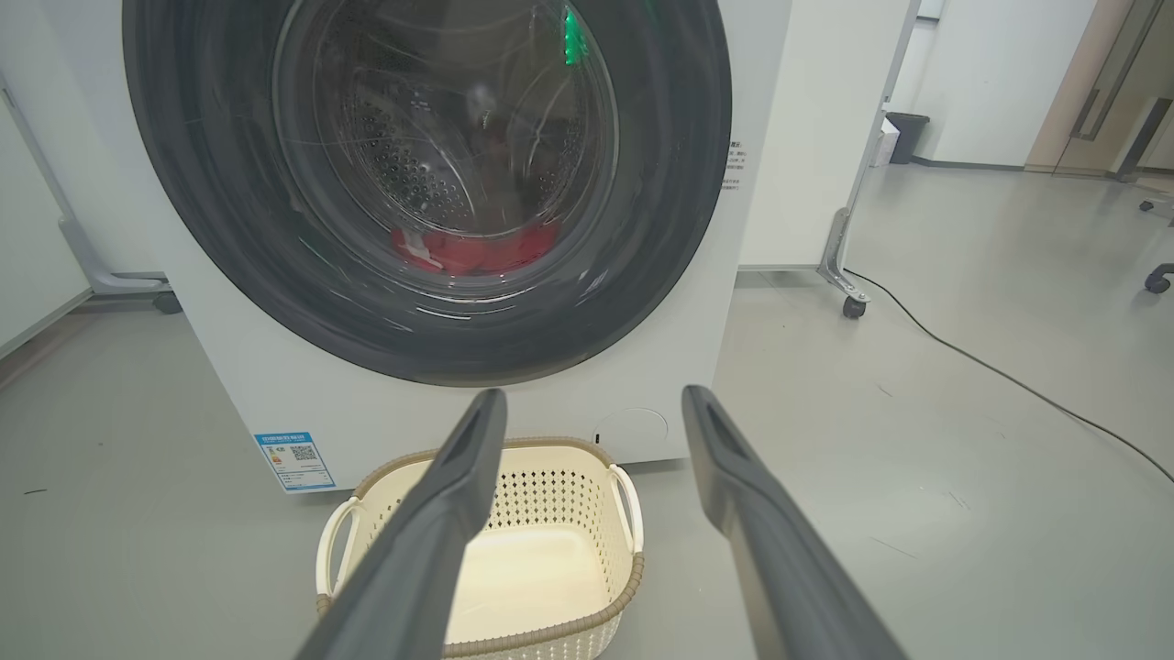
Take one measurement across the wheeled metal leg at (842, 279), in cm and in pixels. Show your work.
Actual size ~ 22.6 cm
Opposite edges: (831, 231), (851, 318)
Apparent size = sqrt((851 - 831)**2 + (318 - 231)**2) = 89 px
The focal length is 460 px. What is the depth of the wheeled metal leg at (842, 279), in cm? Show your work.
Distance from the camera = focal length * actual size / apparent size = 460 * 22.6 / 89 = 116.8 cm
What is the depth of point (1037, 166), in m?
2.554
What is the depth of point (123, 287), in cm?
101.3
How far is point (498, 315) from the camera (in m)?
0.448
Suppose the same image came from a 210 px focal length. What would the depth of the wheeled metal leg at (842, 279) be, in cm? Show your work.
Distance from the camera = focal length * actual size / apparent size = 210 * 22.6 / 89 = 53.3 cm
